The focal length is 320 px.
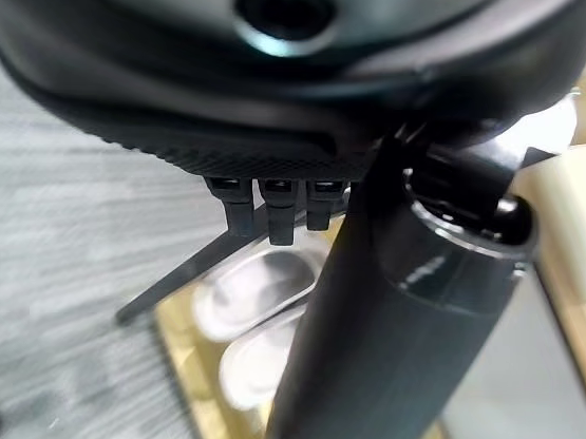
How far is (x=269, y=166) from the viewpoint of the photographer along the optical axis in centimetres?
8.1

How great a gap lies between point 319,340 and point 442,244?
0.036m

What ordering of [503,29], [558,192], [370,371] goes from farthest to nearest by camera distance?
[558,192] > [370,371] > [503,29]

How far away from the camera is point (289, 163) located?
0.077 meters

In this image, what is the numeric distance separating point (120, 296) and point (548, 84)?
0.669 metres

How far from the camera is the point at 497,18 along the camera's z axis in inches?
1.68

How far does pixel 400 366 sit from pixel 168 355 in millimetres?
642

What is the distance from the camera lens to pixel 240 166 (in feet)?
0.266

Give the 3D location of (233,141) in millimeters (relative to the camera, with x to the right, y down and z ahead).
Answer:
(-11, -15, 65)

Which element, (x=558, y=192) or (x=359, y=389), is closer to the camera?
(x=359, y=389)

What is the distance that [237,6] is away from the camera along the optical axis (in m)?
0.045

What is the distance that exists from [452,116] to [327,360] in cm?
5.5

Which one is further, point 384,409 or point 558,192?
point 558,192

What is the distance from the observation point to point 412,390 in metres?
0.062

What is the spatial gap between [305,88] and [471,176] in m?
0.034

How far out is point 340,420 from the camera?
2.76 inches

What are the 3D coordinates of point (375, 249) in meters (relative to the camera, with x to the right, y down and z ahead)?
(0.016, 0.006, 0.059)

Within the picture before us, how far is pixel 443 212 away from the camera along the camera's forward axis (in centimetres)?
6.1

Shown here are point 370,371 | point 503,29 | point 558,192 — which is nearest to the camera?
point 503,29

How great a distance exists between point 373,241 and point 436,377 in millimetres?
31

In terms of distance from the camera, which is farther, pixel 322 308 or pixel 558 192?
pixel 558 192

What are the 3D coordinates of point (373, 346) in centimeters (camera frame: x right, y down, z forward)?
(1.6, 2.5, 6.2)

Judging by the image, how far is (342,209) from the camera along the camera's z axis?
17.1cm
